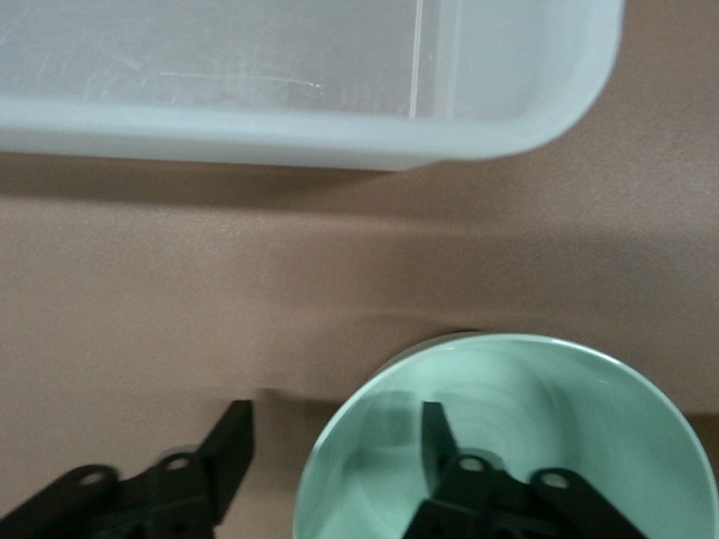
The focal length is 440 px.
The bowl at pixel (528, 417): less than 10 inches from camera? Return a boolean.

true

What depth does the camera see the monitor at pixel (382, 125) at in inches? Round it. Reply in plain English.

I can't find the monitor in this picture.

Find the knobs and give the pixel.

I can't see the knobs here.

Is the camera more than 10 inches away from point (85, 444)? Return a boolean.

false

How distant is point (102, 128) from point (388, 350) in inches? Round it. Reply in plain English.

Measured point to point, point (388, 350) and point (102, 128) are 5 inches apart.

